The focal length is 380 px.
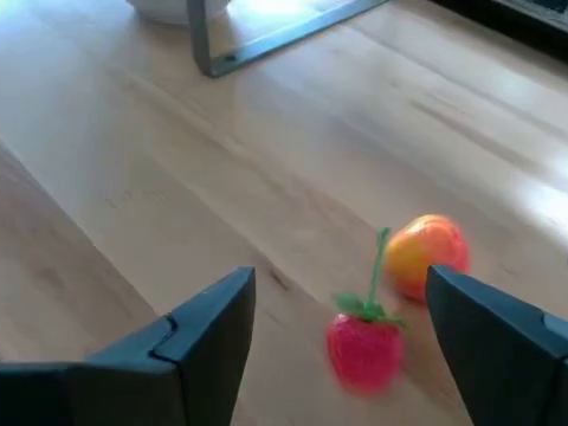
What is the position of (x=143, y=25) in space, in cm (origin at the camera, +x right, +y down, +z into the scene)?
(-9.4, -12.6, 26.2)

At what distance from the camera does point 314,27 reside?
271 millimetres

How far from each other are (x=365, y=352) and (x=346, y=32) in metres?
0.236

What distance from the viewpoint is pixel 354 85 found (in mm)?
235

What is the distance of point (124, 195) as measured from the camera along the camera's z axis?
172 mm

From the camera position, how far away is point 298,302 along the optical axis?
0.144 meters

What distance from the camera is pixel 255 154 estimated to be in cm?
19.2

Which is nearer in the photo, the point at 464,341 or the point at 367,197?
the point at 464,341

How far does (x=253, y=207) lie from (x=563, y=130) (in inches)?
7.68

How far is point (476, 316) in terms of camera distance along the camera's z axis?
0.077m

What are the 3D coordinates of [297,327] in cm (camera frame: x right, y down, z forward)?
(0.5, 4.1, 13.8)

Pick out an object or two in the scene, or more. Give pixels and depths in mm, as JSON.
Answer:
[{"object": "small orange fruit", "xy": [428, 253], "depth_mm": 129}, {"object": "shelf leg", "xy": [204, 49], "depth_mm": 220}, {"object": "green stalk", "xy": [375, 275], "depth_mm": 151}]

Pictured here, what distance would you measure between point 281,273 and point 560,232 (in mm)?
134

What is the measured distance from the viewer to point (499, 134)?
0.702 feet

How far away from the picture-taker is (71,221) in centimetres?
16.2

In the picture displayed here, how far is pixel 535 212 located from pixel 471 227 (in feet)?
0.125

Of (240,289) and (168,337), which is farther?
(240,289)
